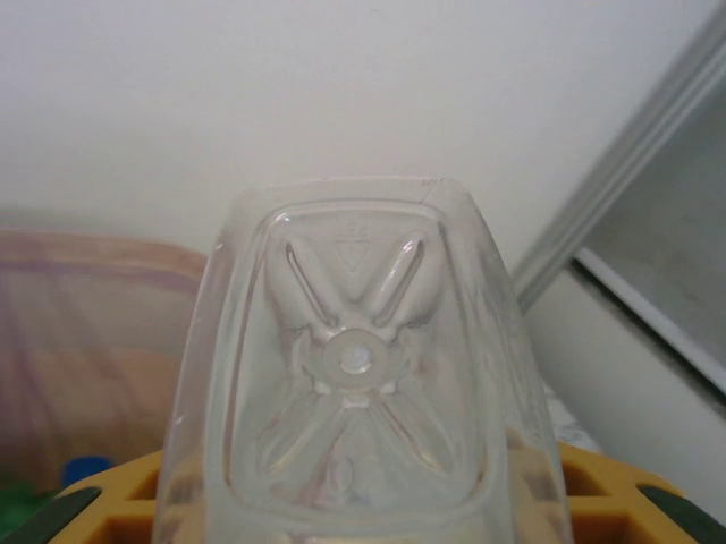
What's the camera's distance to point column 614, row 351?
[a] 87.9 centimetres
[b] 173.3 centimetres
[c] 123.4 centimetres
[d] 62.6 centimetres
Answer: a
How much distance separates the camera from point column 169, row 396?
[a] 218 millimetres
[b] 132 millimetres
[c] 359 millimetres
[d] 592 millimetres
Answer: c
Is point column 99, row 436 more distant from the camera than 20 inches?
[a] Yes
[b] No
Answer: b
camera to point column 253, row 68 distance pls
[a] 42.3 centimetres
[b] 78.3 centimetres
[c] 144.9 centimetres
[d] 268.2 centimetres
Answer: a
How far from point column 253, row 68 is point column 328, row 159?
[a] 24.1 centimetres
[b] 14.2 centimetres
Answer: b
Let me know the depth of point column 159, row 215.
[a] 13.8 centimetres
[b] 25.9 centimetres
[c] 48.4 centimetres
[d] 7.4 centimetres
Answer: c
